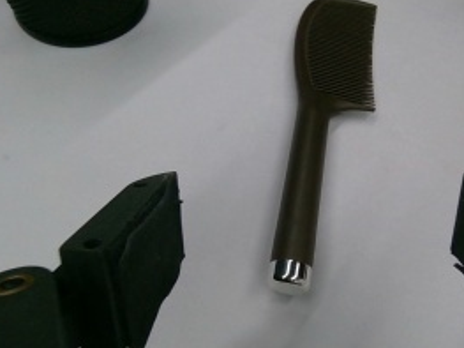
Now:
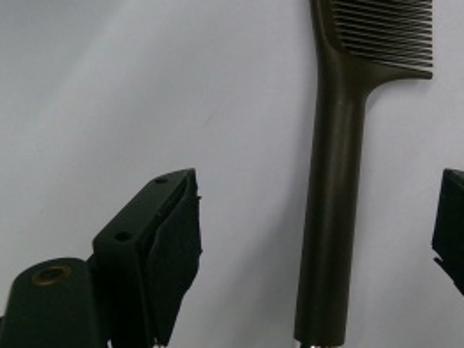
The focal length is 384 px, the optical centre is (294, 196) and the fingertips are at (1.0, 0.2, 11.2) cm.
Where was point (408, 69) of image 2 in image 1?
[357, 103]
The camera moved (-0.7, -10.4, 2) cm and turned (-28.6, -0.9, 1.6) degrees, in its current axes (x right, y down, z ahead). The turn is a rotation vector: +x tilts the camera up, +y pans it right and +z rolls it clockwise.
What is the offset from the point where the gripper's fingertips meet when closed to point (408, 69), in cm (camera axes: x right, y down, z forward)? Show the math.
In image 1: (357, 103)
Lens distortion: small
Corrected for the turn = (357, 103) rotated by (28.6, 0.9, -1.6) degrees = (377, -156)
Shift in y = -156 - 69 = -225 px
Pixels from centre = -156 - 196 = -352 px
Depth = (focal length * move down - pixels from centre * move ahead) / shift = (384 * (-10.4) - (-352) * 2) / (-225) = (-3993.6 - (-704)) / (-225) = -3289.6 / (-225) = 14.6 cm
Right of the camera = (x - centre x) * depth / focal length = (408 - 294) * 14.6 / 384 = 4.3 cm
Down from the camera = (y - centre y) * depth / focal length = (69 - 196) * 14.6 / 384 = -4.8 cm
From the fingertips = (right, down, depth) - fingertips = (4.3, -4.8, 14.6) - (1.0, 0.2, 11.2) = (3.3, -5.0, 3.4) cm
Between the fingers? no
